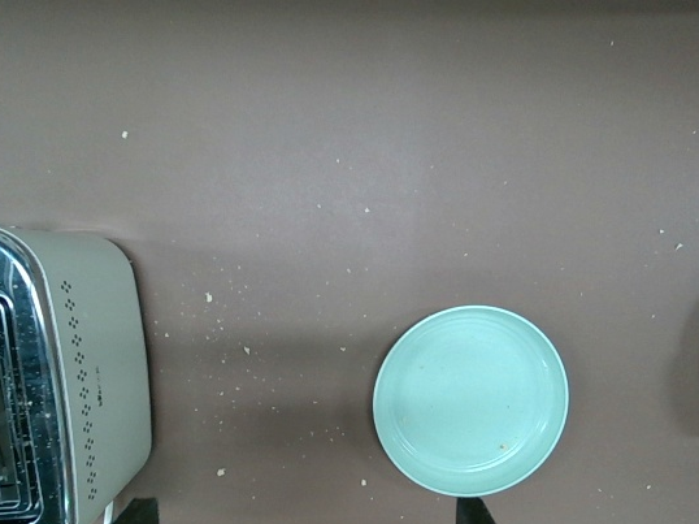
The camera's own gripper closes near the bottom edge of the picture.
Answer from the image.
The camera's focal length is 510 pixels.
After a 0.8 m push forward along its pointing axis, is the end effector still shy of the blue plate at pixel <470, 390>? No
How far ahead along the tool axis is the toaster at pixel <38, 412> from the TCP? Tell me briefly. The toaster at pixel <38, 412> is 0.168 m ahead.
How far does the blue plate at pixel <470, 390> sit to either side of the jaws? Tell me briefly. Close to 0.145 m right.
For alignment with the toaster at pixel <38, 412>, what lateral step should the arm take? Tell me briefly. About 0.192 m left.
